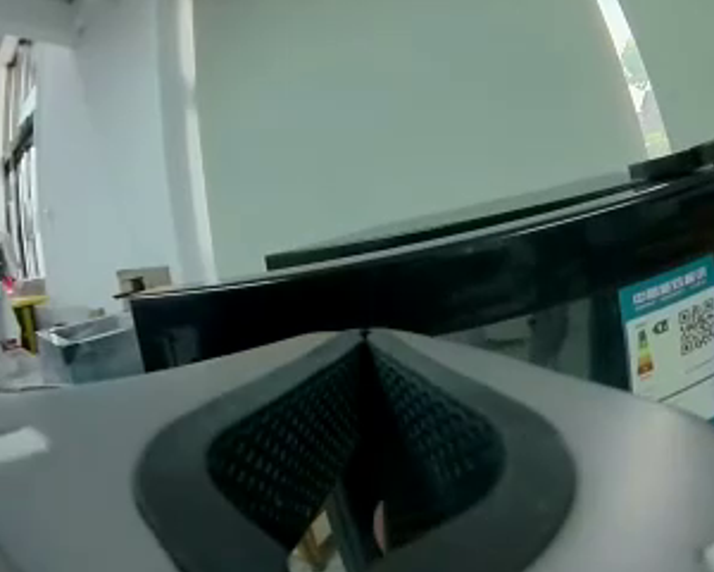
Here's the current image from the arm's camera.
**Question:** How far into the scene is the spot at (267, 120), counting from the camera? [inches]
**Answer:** 49.9 inches

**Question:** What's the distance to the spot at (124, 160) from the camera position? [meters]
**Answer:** 1.543 meters

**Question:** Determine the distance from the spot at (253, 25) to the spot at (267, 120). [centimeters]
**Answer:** 43.4 centimeters

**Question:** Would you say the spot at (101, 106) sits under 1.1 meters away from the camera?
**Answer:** Nope

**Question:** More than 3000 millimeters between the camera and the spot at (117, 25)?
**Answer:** Nope

